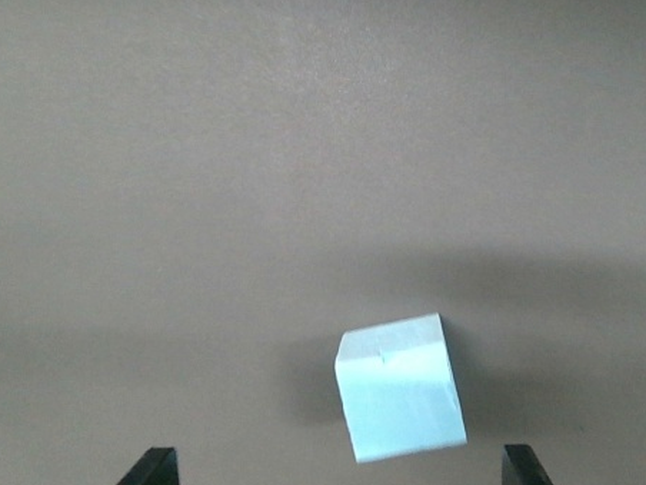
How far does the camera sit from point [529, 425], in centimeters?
Maybe 33.6 centimeters.
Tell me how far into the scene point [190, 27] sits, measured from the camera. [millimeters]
Roughly 339 millimeters from the viewpoint.
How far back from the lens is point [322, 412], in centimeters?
35.8 centimeters or so.
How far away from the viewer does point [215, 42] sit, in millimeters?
I'd say 337 millimeters.
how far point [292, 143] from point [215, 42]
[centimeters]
That's roughly 7.3 centimeters.
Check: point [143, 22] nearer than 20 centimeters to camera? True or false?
false
